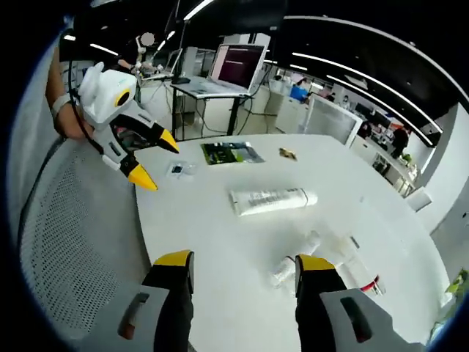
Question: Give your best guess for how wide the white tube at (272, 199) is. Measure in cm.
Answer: 4.0 cm

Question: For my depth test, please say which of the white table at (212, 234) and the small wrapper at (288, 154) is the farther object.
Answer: The small wrapper

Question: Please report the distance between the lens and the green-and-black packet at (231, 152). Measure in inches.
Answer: 16.7 in

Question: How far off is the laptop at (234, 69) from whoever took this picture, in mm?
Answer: 579 mm

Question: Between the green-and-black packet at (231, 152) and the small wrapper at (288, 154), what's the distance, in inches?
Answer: 8.0 in

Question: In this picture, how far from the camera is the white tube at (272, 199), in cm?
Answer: 29.1 cm

